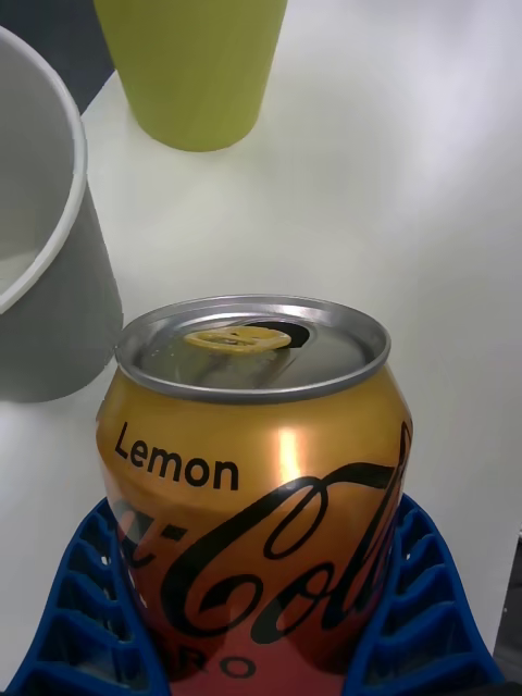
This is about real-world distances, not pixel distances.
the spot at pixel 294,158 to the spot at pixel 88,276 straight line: 34.2 centimeters.
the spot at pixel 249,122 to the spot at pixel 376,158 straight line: 16.1 centimeters.
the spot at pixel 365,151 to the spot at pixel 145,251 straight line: 29.8 centimeters.
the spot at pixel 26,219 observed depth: 38.0 centimeters.
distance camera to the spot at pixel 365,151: 52.5 centimeters.
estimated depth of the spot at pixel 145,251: 45.7 centimeters.
